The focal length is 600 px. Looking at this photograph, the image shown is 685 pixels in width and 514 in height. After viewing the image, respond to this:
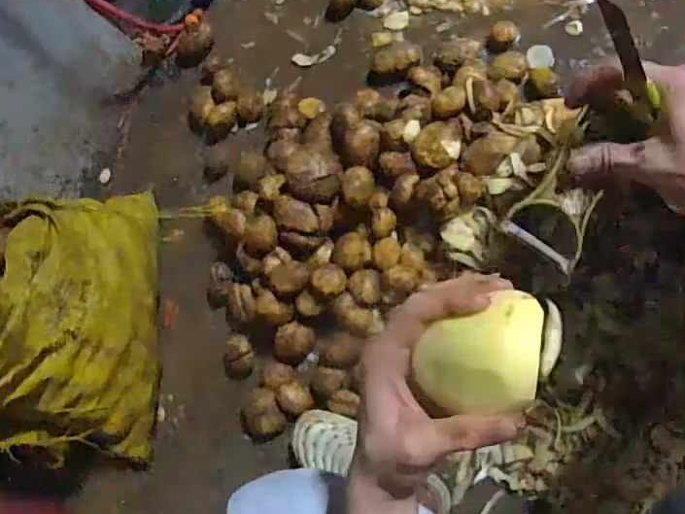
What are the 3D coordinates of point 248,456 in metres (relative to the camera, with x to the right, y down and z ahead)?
(-0.183, 0.359, 1.045)

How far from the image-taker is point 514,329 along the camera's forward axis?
0.994 ft

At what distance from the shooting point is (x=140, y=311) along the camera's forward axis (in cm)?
103.5

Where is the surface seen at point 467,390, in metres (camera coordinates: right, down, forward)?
(0.066, 0.072, 0.310)

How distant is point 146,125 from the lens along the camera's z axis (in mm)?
1370

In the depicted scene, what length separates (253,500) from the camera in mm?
467

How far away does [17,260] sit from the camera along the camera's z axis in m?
0.870

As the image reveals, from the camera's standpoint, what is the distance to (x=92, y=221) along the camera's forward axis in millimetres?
1037

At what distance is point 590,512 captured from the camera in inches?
29.90

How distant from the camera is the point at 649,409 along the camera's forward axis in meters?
0.751

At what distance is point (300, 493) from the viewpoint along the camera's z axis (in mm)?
464
